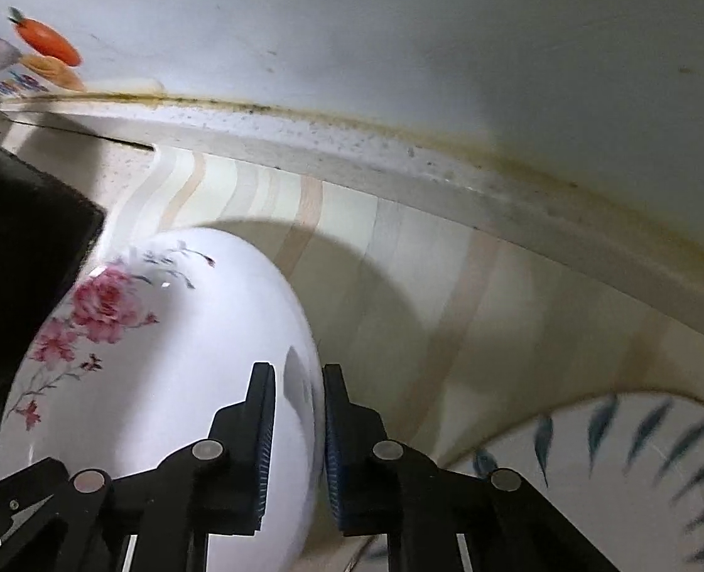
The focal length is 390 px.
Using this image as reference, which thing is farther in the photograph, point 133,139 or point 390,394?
point 133,139

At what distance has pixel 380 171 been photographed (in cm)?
14.0

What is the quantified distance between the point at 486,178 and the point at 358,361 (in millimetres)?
83

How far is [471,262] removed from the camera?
0.479 feet

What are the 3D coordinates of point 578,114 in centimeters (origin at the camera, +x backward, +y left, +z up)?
(-8.5, -6.4, 4.5)

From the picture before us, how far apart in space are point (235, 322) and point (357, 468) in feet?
0.294

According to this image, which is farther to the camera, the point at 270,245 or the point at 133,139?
the point at 133,139

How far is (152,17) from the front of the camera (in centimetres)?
10.9

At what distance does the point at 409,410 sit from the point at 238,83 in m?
0.151

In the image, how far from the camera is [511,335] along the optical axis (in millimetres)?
135

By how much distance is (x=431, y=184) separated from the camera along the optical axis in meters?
0.133

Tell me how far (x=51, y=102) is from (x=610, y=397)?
44.6 cm

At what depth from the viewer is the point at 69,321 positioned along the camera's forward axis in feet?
0.544

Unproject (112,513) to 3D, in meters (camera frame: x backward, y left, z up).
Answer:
(-0.054, 0.044, -0.044)

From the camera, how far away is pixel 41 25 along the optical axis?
0.404ft

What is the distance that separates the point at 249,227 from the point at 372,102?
0.289 feet

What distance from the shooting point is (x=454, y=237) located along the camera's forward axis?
0.150m

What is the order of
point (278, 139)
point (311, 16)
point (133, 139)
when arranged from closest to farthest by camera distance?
point (311, 16) < point (278, 139) < point (133, 139)

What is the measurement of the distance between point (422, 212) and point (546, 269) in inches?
2.19

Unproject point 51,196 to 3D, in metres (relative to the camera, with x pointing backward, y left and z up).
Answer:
(-0.257, 0.259, 0.079)

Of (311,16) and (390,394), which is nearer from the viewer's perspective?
(311,16)

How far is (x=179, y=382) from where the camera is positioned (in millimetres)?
155

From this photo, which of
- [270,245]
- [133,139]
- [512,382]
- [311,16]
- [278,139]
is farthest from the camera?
[133,139]
